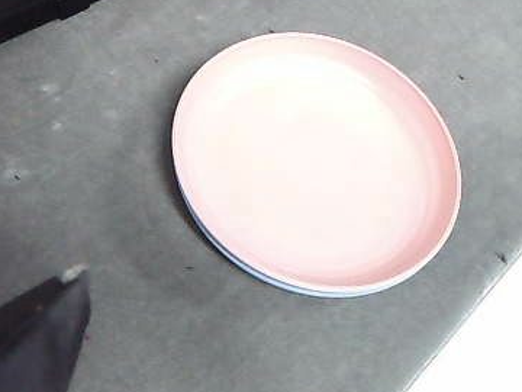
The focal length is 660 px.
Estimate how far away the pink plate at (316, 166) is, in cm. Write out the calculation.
Real span: about 20.2 cm
Opposite edges: (174, 164), (458, 164)
Span in pixels = 458 - 174 = 284 px
Depth = focal length * real span / span in pixels = 660 * 20.2 / 284 = 46.9 cm
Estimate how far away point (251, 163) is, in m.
0.455
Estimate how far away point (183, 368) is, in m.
0.379
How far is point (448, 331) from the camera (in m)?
0.436
